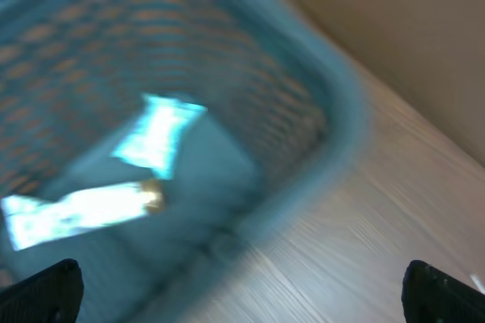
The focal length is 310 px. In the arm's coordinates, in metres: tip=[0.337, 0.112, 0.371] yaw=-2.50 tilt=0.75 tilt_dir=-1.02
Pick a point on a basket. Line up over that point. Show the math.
Basket: pixel (51, 64)
Spot straight below the gripper: (217, 263)
Offset right in the image ≈ -0.177 m
Offset up in the image ≈ 0.193 m
Image right, in the arm's axes = (cos(yaw), sin(yaw)) = (cos(-2.50), sin(-2.50)) = (-0.801, -0.598)
Image up, in the arm's axes = (-sin(yaw), cos(yaw)) = (0.598, -0.801)
Move = offset right · image right + offset up · image up = -0.177 · (-0.801, -0.598) + 0.193 · (0.598, -0.801) = (0.257, -0.049) m
Target = tip + move = (0.337, 0.112) + (0.257, -0.049) = (0.594, 0.063) m
Length of the move = √(0.257² + (-0.049)²) = 0.262 m
Lined up before the move (within 0.02 m)? 0.262 ≥ 0.02, so no
